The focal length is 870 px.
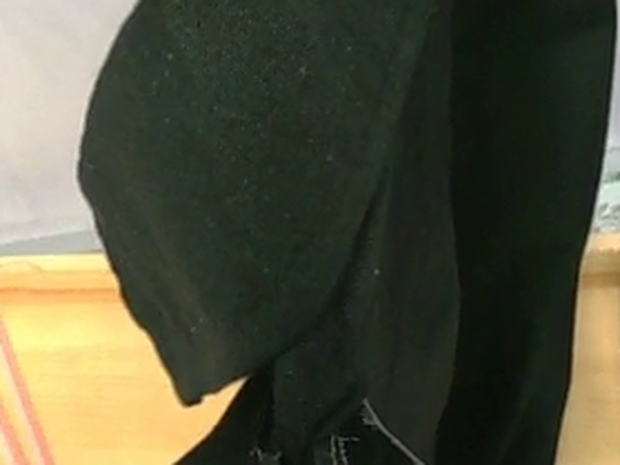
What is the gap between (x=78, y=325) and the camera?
2.227ft

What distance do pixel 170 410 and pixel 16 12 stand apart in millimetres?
289

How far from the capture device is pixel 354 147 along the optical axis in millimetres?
95

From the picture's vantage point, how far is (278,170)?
0.094m

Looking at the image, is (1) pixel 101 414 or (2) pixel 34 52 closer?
(2) pixel 34 52

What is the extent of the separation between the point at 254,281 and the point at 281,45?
26 mm

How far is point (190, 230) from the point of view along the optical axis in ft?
0.313

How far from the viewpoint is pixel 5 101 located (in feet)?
2.020

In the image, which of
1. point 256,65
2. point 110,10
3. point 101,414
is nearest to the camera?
point 256,65

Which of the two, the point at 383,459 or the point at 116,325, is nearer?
the point at 383,459

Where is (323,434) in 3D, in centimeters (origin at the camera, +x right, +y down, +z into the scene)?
(0.2, 2.4, 10.3)

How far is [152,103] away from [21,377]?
60.5 cm

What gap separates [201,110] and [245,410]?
0.134 feet

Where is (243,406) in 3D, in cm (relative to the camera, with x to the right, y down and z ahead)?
(-0.9, 2.3, 11.4)

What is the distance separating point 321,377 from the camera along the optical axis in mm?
104

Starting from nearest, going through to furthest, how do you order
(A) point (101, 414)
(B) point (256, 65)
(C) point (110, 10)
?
(B) point (256, 65), (C) point (110, 10), (A) point (101, 414)

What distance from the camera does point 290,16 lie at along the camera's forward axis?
94 millimetres

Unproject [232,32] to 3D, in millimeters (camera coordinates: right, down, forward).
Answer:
(-8, -21, 94)

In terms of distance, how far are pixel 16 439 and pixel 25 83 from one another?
25.2cm

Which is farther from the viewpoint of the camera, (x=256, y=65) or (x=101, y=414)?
(x=101, y=414)

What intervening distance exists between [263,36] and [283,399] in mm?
47

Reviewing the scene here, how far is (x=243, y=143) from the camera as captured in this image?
0.094m

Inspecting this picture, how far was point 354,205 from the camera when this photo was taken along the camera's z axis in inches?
3.74
